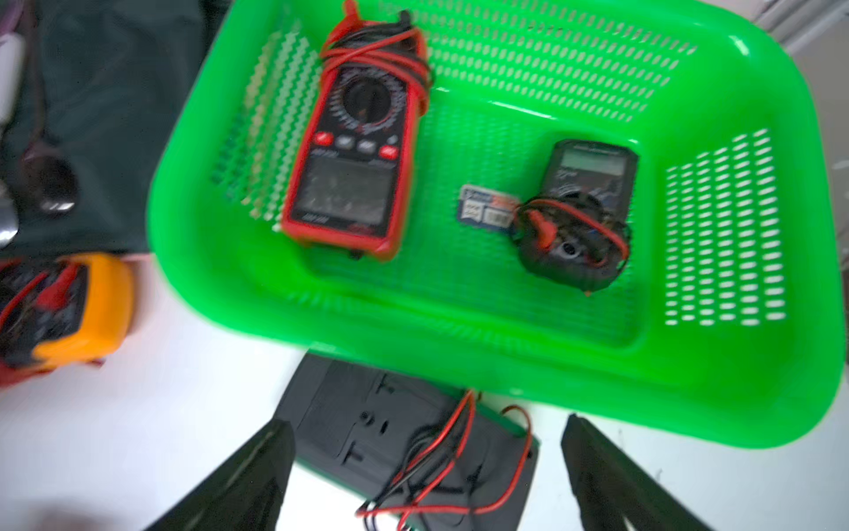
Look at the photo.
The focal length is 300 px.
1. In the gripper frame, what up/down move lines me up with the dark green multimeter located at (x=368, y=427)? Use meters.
0.09 m down.
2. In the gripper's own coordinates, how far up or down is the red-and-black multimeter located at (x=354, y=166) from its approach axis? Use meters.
0.05 m up.
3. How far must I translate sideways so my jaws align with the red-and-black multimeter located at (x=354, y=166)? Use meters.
0.05 m left.
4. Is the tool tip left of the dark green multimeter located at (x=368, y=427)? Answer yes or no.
No.
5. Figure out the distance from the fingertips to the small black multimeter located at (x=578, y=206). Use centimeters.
Around 18 cm.
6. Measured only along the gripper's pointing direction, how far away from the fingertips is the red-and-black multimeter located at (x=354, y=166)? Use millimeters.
Around 147 mm.
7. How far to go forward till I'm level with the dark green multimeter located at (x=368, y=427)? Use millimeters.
Around 67 mm.
